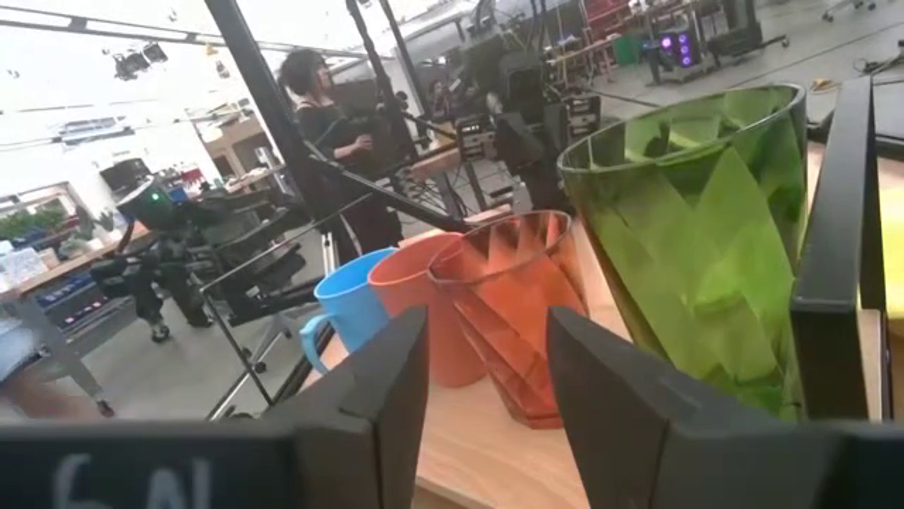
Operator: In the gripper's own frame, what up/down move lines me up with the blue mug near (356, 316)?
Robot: 12.5 centimeters down
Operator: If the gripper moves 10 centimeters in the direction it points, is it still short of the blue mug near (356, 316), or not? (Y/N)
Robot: Y
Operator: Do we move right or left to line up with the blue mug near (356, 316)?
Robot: Left
